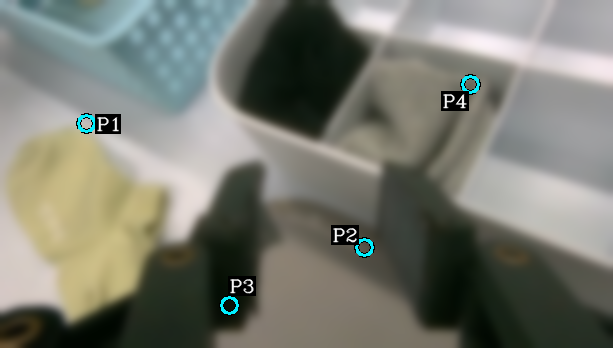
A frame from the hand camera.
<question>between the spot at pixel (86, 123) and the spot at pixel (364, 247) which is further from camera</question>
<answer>The spot at pixel (86, 123).</answer>
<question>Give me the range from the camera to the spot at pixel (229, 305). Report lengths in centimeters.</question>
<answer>7.5 cm.</answer>
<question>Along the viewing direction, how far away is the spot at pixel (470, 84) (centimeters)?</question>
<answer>16.8 cm.</answer>
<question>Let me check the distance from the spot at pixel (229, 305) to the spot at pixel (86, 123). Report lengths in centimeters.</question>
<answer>28.3 cm.</answer>
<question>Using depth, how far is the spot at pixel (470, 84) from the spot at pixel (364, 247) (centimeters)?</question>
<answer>9.1 cm.</answer>
